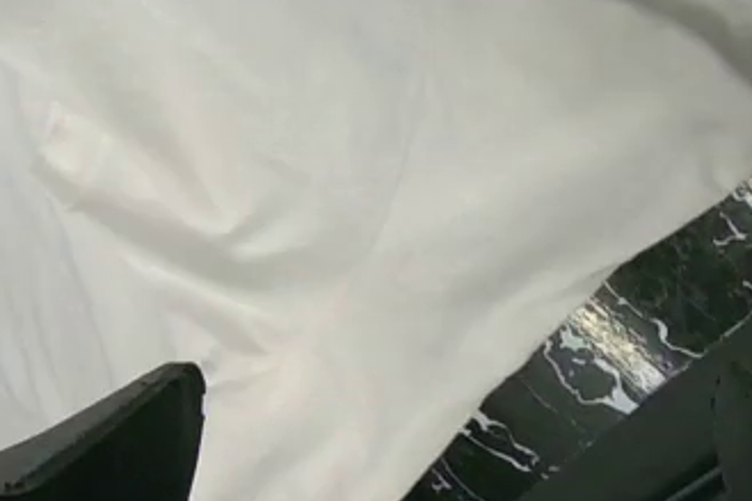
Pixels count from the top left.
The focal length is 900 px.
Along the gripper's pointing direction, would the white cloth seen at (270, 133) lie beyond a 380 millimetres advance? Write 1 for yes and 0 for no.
0

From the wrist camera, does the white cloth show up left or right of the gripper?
Left

